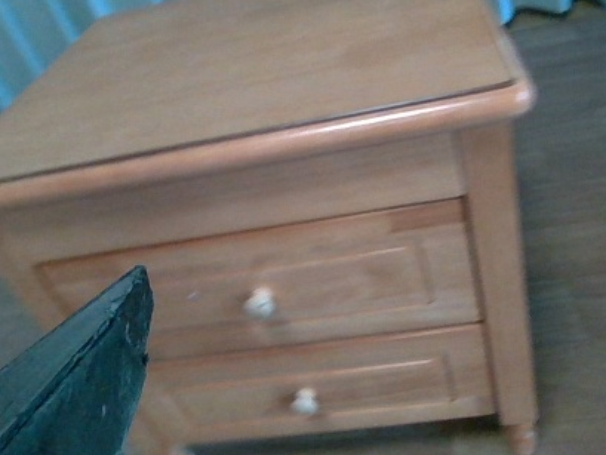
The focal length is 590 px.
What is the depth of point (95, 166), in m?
0.44
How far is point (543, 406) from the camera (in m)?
0.72
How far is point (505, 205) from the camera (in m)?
0.45
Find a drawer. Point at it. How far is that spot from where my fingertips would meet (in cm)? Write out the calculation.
Where the fingertips would meet: at (379, 279), depth ≈ 10.0 cm
Drawer: at (418, 377), depth ≈ 58.3 cm
Forward = object depth - fingertip depth = 58.3 - 10.0 = 48.3 cm
Right of the fingertips ≈ 7.7 cm
Down from the fingertips ≈ 20.5 cm
Straight-line distance = sqrt(forward^2 + right^2 + down^2) = sqrt(48.3^2 + 7.7^2 + 20.5^2) = 53.0 cm
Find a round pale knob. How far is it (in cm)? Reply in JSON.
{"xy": [261, 304], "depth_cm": 51.2}
